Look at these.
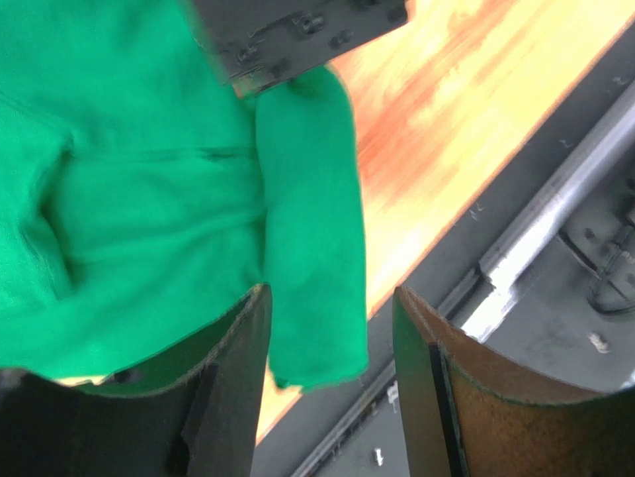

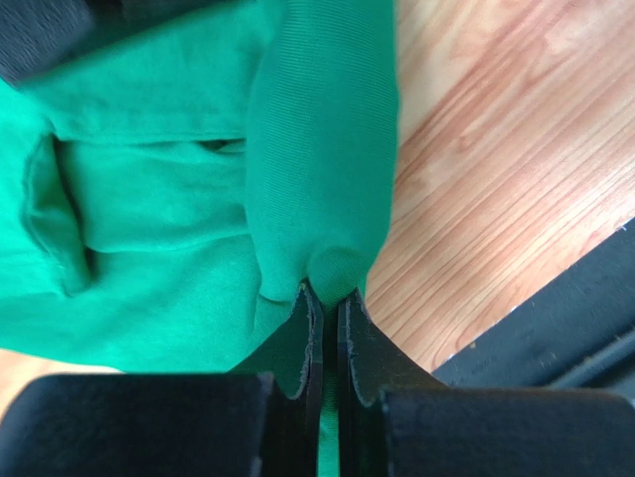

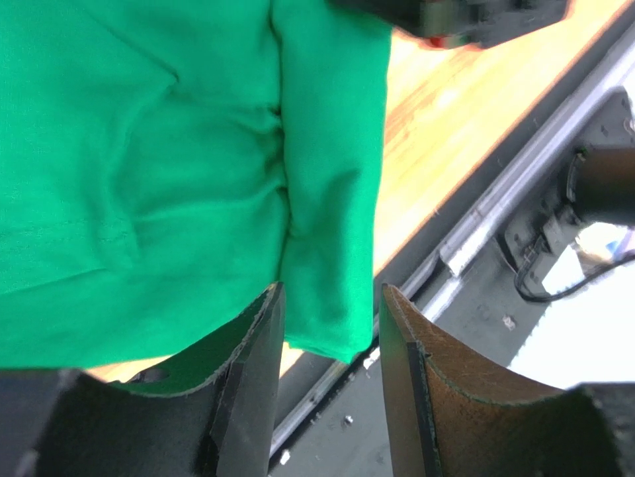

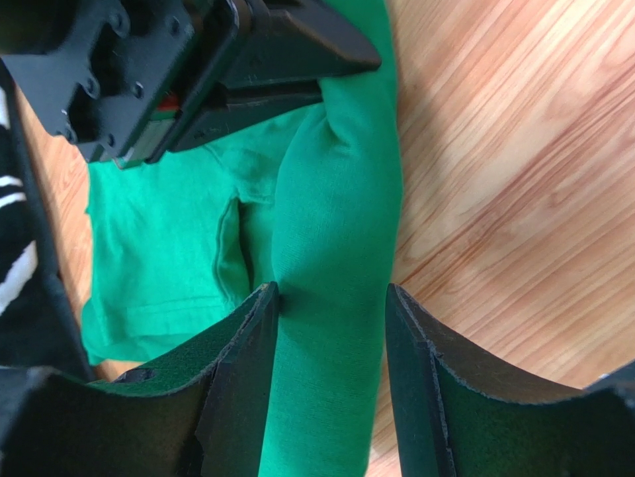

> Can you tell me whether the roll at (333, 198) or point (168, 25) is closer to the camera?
point (168, 25)
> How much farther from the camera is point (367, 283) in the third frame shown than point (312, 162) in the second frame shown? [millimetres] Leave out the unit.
70
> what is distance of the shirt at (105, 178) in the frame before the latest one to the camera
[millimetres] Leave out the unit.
171
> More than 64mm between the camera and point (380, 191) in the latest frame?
yes
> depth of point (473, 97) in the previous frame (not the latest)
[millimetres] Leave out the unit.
286
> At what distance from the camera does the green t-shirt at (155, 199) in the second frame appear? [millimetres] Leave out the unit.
183
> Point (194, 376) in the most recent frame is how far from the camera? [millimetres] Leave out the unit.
73
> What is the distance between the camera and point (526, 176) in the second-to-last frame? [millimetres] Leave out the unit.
326
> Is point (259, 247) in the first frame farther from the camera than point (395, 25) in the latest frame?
yes
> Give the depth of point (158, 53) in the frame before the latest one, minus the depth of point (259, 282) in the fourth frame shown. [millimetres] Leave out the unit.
-57
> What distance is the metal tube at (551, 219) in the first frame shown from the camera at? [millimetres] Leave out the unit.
249
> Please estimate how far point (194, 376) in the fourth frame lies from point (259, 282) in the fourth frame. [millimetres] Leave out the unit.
159
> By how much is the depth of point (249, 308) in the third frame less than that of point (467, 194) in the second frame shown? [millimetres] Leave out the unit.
26
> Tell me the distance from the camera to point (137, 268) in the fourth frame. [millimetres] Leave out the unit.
294
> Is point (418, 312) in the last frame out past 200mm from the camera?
no
